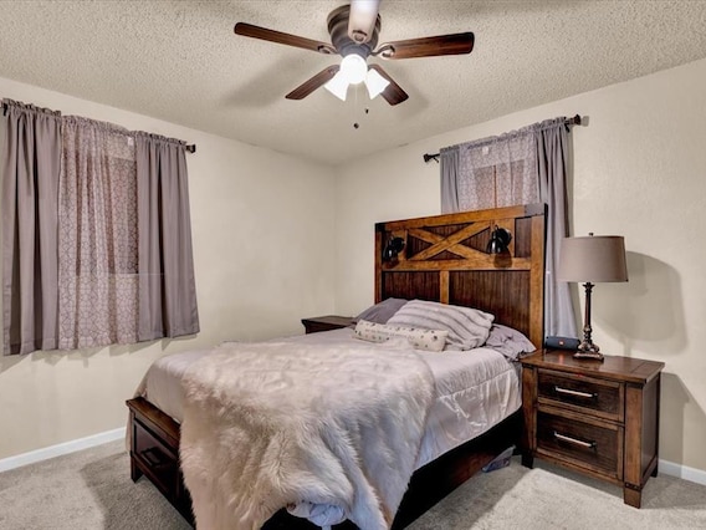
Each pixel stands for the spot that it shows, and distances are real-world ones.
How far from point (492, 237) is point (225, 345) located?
2.09m

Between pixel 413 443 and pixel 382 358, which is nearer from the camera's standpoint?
pixel 413 443

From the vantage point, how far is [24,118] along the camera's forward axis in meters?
2.69

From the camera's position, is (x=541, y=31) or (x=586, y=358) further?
(x=586, y=358)

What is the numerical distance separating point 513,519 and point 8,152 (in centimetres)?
377

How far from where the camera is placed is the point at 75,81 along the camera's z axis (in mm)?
2678

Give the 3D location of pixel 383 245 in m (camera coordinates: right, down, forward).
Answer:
(0.31, -0.19, 3.91)

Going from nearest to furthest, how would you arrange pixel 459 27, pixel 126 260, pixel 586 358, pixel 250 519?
pixel 250 519 < pixel 459 27 < pixel 586 358 < pixel 126 260

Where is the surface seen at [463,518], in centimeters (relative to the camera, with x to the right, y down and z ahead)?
(58, 132, 200)

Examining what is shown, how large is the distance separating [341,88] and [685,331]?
256 centimetres

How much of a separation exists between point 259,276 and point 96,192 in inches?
61.3

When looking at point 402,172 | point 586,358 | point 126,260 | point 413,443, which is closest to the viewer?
point 413,443

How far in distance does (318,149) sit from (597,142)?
2.56 meters

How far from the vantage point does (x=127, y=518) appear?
207cm

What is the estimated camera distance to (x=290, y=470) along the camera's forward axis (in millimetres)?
1289

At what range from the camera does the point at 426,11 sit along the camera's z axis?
191 cm

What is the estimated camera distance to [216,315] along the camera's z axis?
3697 mm

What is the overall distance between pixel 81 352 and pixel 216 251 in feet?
4.25

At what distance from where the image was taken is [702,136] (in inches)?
90.1

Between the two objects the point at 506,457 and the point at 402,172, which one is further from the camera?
the point at 402,172

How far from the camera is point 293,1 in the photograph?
1854 millimetres

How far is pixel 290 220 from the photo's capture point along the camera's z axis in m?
4.28

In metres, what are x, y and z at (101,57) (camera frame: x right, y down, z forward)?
(-1.50, -1.23, 2.38)
